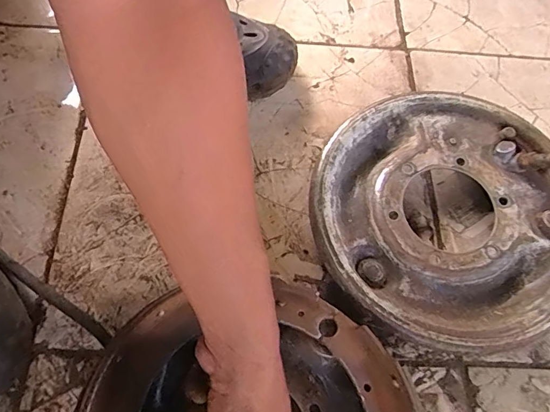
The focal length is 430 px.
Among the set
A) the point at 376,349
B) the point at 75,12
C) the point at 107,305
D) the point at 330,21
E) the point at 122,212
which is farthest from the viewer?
the point at 330,21

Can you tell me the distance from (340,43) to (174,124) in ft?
1.457

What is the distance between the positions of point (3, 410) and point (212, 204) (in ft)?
0.990

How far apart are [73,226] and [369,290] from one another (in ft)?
1.004

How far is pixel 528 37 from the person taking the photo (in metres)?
0.624

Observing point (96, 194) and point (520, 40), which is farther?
point (520, 40)

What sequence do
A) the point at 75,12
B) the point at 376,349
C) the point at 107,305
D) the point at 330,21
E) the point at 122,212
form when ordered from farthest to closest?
the point at 330,21
the point at 122,212
the point at 107,305
the point at 376,349
the point at 75,12

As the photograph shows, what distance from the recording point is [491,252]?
16.51 inches

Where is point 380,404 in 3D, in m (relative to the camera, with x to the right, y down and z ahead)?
(0.084, 0.159, 0.347)

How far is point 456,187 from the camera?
495 mm

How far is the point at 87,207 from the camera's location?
1.483 feet

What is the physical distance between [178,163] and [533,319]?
34.8cm

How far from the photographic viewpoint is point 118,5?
0.189 metres

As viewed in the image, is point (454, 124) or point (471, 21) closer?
point (454, 124)

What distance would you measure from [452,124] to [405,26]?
216mm

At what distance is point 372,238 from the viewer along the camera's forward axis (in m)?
0.434

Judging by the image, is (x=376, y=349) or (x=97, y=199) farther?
(x=97, y=199)

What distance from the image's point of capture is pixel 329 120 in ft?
1.727

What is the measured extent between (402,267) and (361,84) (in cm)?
25.8

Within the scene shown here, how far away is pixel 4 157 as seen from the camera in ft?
1.549

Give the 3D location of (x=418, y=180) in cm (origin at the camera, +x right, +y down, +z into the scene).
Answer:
(16.5, -3.0, 50.3)

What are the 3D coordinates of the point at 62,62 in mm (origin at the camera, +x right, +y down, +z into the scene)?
(-271, -183, 537)

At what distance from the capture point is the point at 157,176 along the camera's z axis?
22.4cm
